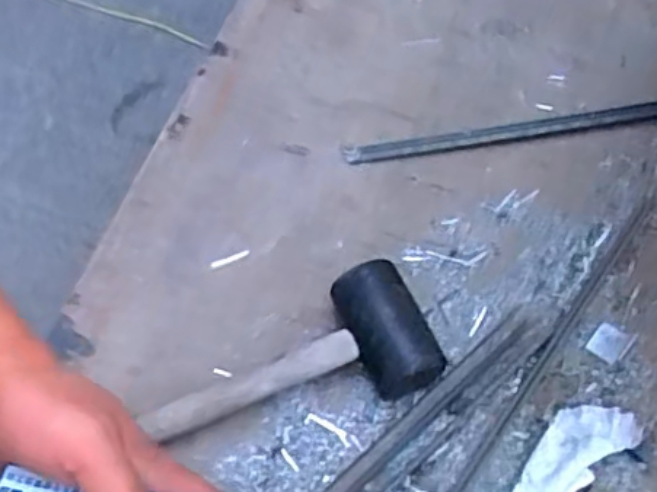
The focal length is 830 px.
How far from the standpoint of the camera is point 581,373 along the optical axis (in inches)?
26.28

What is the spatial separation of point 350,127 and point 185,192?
0.533 ft

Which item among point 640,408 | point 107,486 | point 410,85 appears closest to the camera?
point 107,486

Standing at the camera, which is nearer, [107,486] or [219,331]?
[107,486]

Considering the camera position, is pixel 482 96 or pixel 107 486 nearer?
pixel 107 486

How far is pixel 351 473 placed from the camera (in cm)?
62.6

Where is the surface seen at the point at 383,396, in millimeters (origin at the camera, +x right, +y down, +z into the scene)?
(43, 118, 651)

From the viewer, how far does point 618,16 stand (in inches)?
32.45

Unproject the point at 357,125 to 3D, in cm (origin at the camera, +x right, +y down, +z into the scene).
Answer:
(2.7, -11.0, 76.1)

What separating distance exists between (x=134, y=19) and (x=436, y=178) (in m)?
1.18

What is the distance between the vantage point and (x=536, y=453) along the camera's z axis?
63.2 cm

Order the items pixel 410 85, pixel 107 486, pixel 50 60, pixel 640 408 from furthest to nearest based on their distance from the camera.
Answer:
pixel 50 60, pixel 410 85, pixel 640 408, pixel 107 486

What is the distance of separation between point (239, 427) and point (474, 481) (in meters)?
0.18

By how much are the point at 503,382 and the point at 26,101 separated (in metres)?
1.29

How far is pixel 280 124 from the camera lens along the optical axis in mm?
761

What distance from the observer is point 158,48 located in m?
1.68

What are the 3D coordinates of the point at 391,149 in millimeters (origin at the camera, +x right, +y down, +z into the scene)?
(57, -88, 750)

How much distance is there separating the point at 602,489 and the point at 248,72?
1.555 ft

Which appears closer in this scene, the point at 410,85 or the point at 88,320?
the point at 88,320

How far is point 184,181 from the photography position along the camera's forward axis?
2.384 ft

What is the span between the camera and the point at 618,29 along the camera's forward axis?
32.08 inches

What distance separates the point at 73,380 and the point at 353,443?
28.0cm

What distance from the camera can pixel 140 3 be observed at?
71.18 inches
